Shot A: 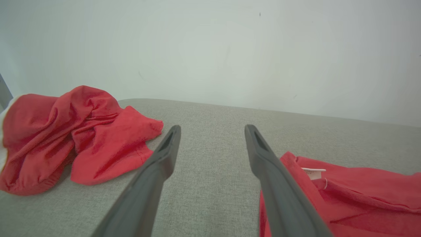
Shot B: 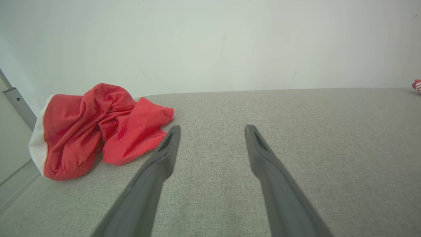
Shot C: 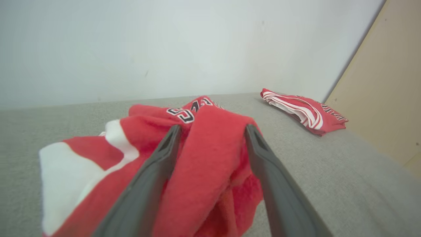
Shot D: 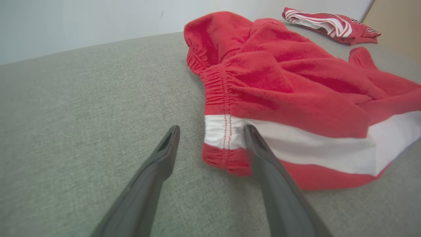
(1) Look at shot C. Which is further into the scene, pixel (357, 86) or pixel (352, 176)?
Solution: Pixel (357, 86), I'd say.
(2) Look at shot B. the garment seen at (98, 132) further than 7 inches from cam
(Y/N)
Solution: Y
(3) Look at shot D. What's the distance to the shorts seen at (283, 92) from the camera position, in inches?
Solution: 4.1 inches.
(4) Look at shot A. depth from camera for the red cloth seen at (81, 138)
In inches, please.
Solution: Looks like 8.8 inches.
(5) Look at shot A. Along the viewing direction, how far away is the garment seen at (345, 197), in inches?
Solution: 7.4 inches, roughly.
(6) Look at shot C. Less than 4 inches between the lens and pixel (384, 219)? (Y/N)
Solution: N
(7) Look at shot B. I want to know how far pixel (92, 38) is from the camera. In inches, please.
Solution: Pixel (92, 38) sits about 22.9 inches away.
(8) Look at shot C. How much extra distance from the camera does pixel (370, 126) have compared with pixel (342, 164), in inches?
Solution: Close to 28.6 inches.
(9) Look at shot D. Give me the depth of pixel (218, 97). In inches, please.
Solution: Somewhere near 4.3 inches.
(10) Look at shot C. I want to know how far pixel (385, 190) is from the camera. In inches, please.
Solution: Estimated at 10.2 inches.
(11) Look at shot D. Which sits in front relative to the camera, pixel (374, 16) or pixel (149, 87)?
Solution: I'd say pixel (149, 87).
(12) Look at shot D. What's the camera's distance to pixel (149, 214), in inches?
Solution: The camera is 2.6 inches from pixel (149, 214).
